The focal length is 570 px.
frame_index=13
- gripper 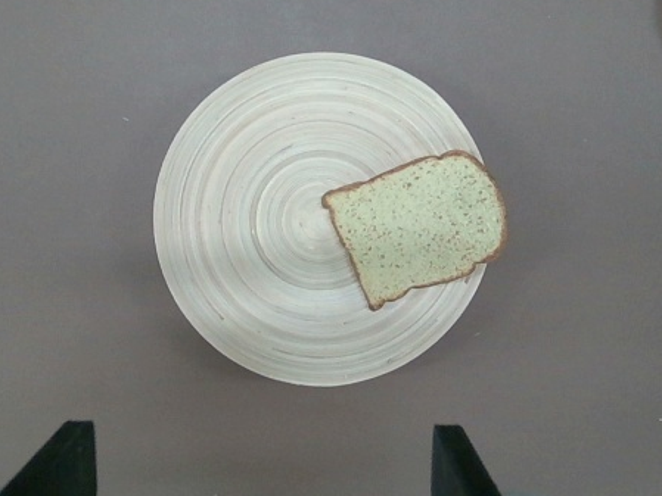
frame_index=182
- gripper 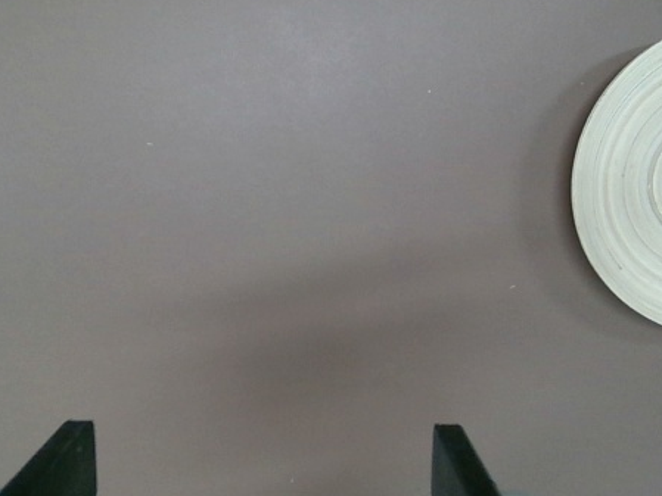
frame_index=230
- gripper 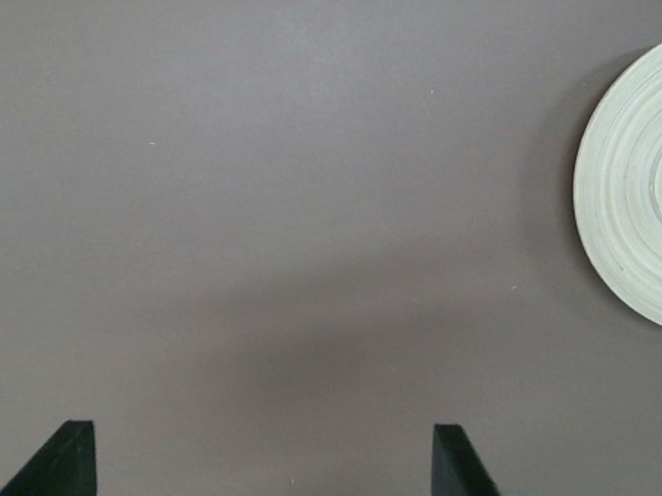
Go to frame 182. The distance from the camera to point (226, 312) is 59 centimetres.
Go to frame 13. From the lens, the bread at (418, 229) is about 50 centimetres away.
